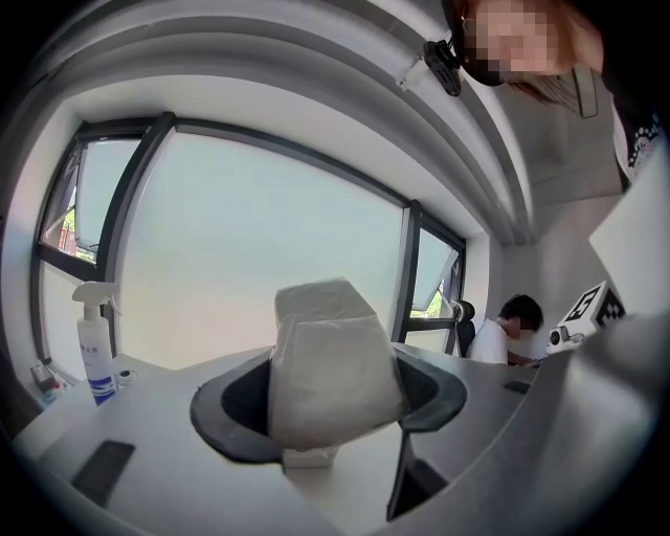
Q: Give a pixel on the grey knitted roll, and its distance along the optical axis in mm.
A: Not in frame
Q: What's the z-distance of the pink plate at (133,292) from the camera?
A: No pink plate in this image
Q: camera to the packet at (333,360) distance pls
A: 82 mm
